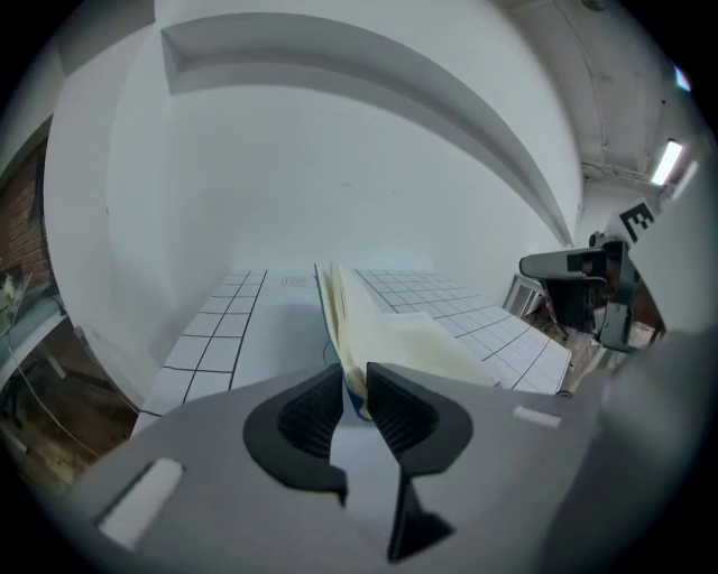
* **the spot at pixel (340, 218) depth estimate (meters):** 0.51
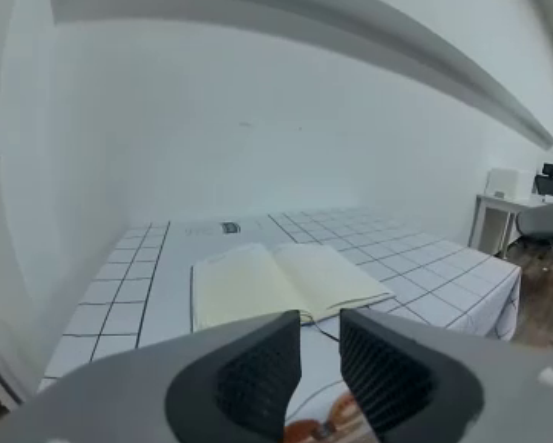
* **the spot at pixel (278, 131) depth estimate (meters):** 0.68
